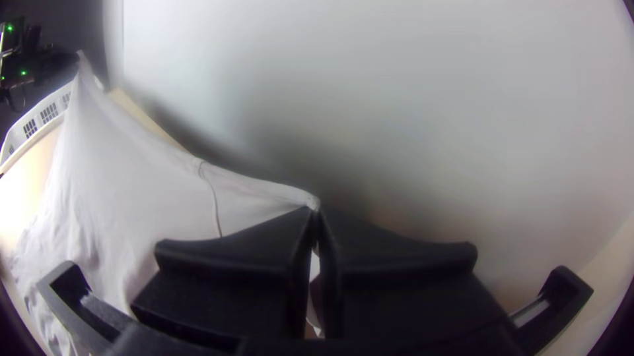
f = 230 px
How far from the point at (246, 66) is the point at (177, 132)? Answer in cm.
41.0

camera to the point at (446, 66) distance pls
Answer in cm.
23.2

Tell which is farther away: the point at (484, 161) or the point at (342, 142).
point at (342, 142)

Of the point at (177, 132) and the point at (246, 66), is the latter farther from the camera?
nope

At what distance from the camera does the point at (380, 194) appear? Answer in cm.
38.6

